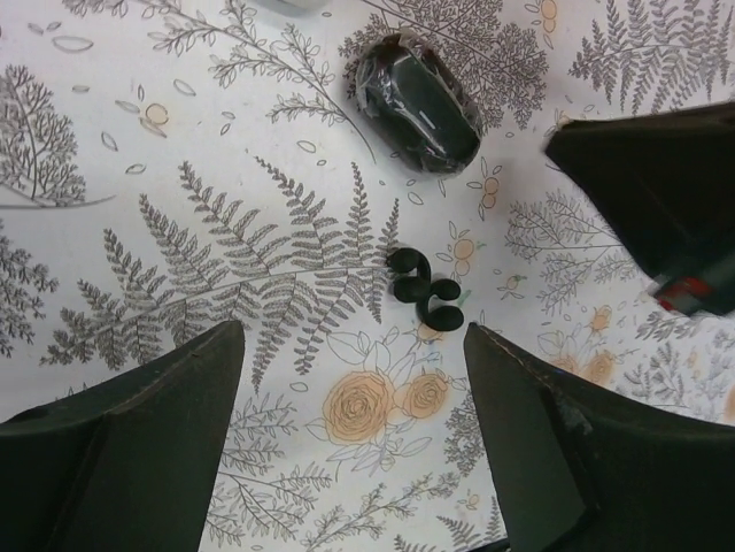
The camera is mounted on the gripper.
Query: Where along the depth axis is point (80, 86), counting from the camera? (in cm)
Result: Roughly 15.2 cm from the viewpoint.
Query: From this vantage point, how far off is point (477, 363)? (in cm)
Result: Roughly 13.9 cm.
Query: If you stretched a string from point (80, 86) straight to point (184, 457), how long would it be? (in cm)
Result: That's roughly 13.0 cm.
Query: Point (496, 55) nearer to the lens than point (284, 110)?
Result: nope
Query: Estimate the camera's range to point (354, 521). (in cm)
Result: Looks like 24.3 cm.
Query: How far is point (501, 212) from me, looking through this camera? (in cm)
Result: Somewhere near 24.6 cm.
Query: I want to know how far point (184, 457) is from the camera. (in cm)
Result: 10.3 cm.
